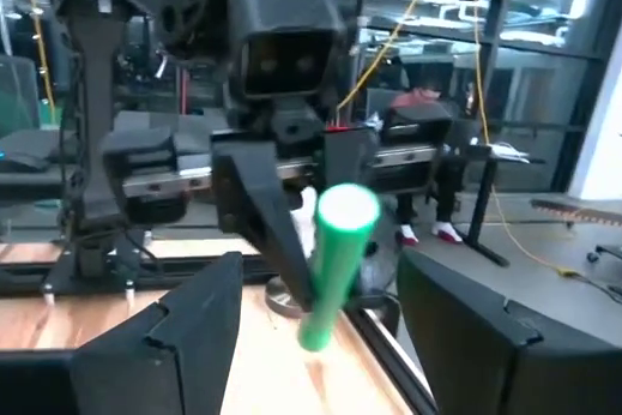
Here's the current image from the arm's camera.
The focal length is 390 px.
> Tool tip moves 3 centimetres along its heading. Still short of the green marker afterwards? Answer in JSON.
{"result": false}
